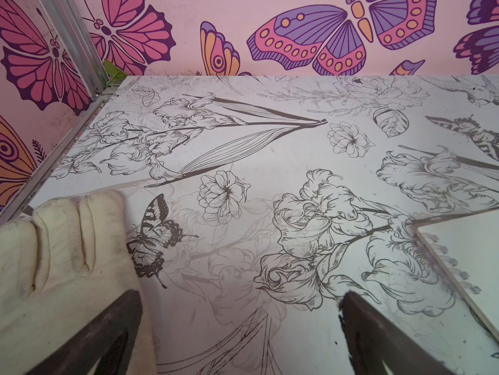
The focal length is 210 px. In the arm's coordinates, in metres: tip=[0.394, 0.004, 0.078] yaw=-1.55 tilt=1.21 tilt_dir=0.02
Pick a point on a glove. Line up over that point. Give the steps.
Glove: at (34, 276)
Where the gripper would land: (244, 332)
Offset right in the image ≈ -0.151 m
Offset up in the image ≈ 0.030 m
Image right, in the arm's axes = (cos(yaw), sin(yaw)) = (cos(-1.55), sin(-1.55)) = (0.021, -1.000)
Image up, in the arm's axes = (-sin(yaw), cos(yaw)) = (1.000, 0.021)
Move = offset right · image right + offset up · image up = -0.151 · (0.021, -1.000) + 0.030 · (1.000, 0.021) = (0.027, 0.152) m
Goal = tip + move = (0.394, 0.004) + (0.027, 0.152) = (0.421, 0.156) m
Length of the move = √(0.027² + 0.152²) = 0.154 m
Lined up before moving (within 0.02 m)? 0.154 ≥ 0.02, so no
